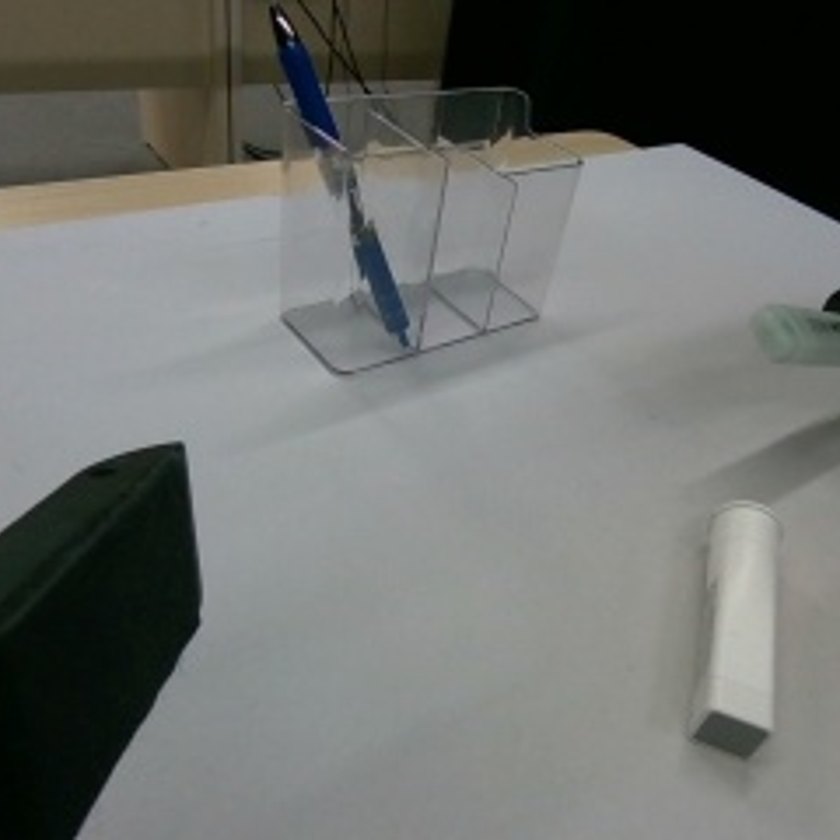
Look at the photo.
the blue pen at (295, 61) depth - 29.5 cm
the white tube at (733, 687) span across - 2.2 cm
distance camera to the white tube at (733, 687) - 22.1 cm
